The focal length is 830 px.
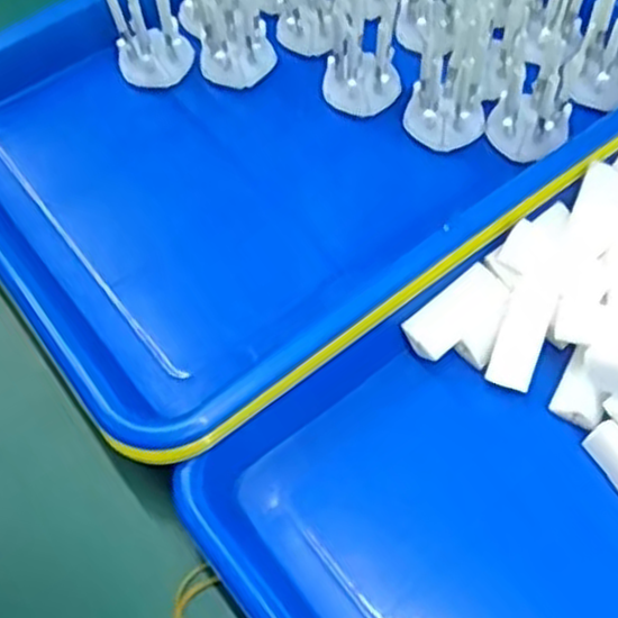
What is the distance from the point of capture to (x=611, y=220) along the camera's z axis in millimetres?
360

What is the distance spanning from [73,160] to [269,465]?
18.5 centimetres

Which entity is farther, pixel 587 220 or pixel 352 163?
pixel 352 163

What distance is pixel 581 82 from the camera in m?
0.404

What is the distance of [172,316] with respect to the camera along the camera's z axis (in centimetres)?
36.8

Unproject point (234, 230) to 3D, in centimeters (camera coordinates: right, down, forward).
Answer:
(-3.6, -3.7, 39.4)

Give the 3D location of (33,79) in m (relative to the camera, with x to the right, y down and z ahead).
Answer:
(-0.146, -0.121, 0.436)

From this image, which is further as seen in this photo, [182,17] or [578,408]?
[182,17]

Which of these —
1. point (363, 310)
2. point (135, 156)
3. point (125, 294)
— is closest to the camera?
point (363, 310)

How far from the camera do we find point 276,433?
13.38 inches

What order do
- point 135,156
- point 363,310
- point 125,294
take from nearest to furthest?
point 363,310
point 125,294
point 135,156

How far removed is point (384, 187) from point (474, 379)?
0.107 meters

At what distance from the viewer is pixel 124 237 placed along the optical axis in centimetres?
39.2

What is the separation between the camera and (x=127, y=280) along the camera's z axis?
37.9cm

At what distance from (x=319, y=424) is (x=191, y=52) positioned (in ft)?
0.712

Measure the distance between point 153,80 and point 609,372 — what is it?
10.68 inches

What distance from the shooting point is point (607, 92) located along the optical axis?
0.411m

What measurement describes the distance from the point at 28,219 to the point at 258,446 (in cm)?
15.8

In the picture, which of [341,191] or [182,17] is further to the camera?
[182,17]

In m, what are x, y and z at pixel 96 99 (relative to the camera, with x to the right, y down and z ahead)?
(-0.111, -0.110, 0.432)

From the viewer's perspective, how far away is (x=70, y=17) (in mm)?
432

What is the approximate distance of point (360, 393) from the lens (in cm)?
35.1
